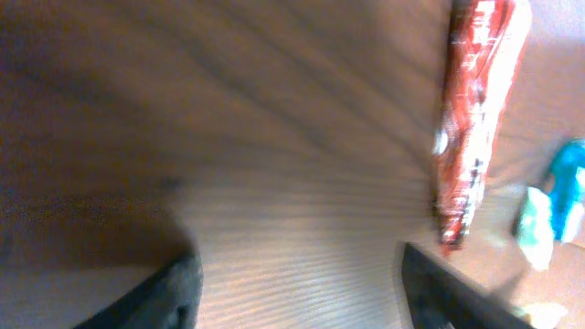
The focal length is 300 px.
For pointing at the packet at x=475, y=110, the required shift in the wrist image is up.
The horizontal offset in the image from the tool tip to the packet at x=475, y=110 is 4.2 inches to the right.
